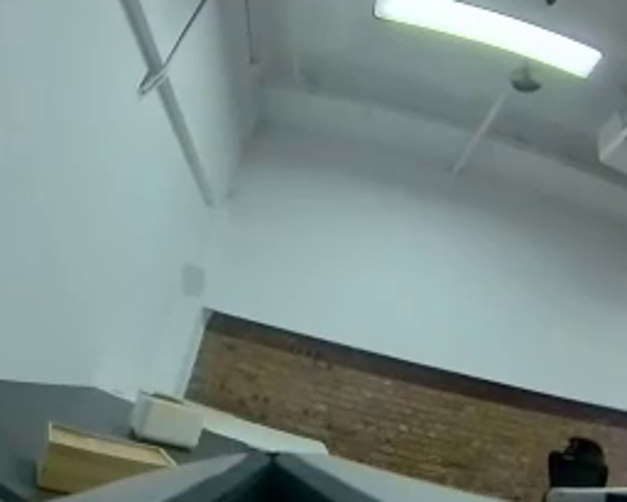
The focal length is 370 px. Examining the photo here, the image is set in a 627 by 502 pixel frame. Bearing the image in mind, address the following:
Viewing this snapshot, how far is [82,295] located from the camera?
4.226ft

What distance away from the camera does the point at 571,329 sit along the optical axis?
2542mm

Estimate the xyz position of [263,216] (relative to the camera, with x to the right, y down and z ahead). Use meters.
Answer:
(-0.366, -0.255, 2.707)

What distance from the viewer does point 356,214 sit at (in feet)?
9.058

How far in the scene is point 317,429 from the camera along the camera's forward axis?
232.0 centimetres

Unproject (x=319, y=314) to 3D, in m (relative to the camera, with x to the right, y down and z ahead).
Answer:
(0.044, 0.429, 2.478)

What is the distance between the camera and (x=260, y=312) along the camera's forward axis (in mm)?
2459

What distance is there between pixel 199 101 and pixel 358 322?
1683 mm

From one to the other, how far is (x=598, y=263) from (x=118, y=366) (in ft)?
11.700

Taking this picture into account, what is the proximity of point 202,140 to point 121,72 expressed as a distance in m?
0.802

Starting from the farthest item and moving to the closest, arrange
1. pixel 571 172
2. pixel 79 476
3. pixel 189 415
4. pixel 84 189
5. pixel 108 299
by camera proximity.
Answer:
pixel 571 172 > pixel 108 299 > pixel 84 189 > pixel 189 415 > pixel 79 476

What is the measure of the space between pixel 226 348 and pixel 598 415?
293.0 centimetres

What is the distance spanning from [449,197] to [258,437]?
2229mm

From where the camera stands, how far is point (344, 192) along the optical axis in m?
2.822

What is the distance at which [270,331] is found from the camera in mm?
2545

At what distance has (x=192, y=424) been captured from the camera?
0.981 metres

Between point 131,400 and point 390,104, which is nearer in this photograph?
point 131,400

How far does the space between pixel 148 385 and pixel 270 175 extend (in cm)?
177.0

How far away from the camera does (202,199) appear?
2.395 metres

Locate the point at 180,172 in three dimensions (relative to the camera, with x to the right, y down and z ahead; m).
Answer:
(-0.735, -0.448, 1.972)

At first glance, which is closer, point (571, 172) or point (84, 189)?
point (84, 189)

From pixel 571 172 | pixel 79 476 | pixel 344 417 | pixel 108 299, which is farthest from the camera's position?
pixel 571 172

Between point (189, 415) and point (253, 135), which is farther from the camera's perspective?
point (253, 135)
